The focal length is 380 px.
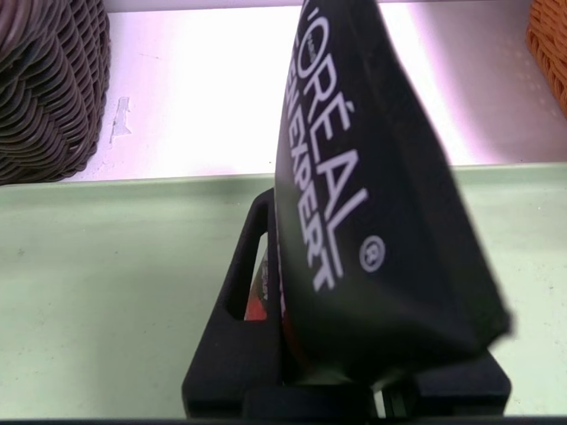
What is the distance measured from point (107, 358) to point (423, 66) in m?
0.240

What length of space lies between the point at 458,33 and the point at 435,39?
19 millimetres

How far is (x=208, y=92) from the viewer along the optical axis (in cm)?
23.6

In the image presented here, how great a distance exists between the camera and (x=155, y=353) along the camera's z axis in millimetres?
150

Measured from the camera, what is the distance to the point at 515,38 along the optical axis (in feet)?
0.848

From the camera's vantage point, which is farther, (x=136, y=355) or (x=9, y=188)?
(x=9, y=188)

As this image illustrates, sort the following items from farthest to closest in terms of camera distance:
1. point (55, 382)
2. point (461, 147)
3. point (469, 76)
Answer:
point (469, 76)
point (461, 147)
point (55, 382)

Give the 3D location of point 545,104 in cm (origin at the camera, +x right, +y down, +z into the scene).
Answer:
(15.6, -6.4, 22.3)

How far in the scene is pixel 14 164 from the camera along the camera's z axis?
169 mm

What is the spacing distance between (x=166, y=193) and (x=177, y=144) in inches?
1.57

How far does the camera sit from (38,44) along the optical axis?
12.6 centimetres

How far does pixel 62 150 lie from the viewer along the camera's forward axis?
0.181 meters

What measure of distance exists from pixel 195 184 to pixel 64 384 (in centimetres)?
9.8

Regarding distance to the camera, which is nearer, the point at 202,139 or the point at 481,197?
the point at 481,197

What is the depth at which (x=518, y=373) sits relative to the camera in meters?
0.143

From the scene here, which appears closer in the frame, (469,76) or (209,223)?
(209,223)

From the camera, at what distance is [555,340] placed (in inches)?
5.86

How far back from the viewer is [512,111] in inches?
8.69

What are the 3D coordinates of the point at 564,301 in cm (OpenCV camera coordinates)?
(11.8, 3.7, 15.7)

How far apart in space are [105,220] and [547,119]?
0.811 ft

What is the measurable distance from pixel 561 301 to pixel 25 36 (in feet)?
0.711

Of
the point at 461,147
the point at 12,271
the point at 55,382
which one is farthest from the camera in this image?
the point at 461,147

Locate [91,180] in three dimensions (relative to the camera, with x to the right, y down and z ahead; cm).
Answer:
(-10.0, -1.7, 20.0)
